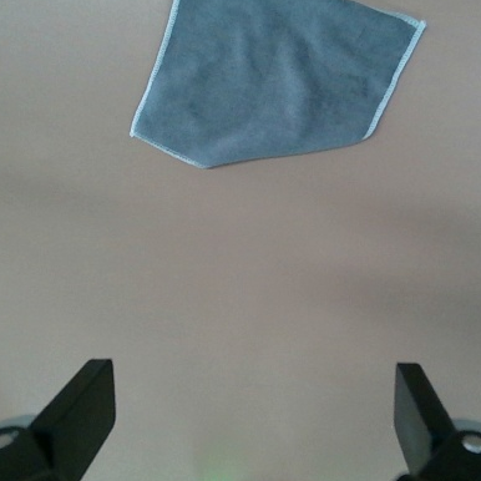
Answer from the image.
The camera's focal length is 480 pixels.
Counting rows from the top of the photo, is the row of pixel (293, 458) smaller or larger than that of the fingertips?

Larger.

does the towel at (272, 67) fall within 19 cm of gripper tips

No.

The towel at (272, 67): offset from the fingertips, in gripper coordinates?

0.6 cm to the left; 15.5 cm up; 36.4 cm forward.

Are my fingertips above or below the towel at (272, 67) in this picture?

Below.

